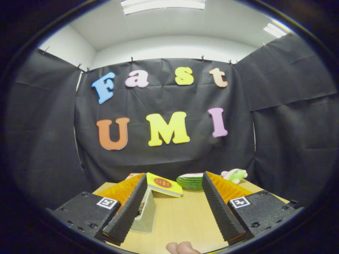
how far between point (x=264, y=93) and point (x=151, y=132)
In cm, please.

114.1 cm

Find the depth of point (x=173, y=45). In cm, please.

110.8 cm

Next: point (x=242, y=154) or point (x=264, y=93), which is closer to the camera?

Point (x=264, y=93)

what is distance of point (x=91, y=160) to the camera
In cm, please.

85.8 cm

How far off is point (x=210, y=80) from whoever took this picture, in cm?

102.2 cm

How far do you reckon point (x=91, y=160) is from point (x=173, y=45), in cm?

179.1 cm

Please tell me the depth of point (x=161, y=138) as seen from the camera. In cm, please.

94.3 cm

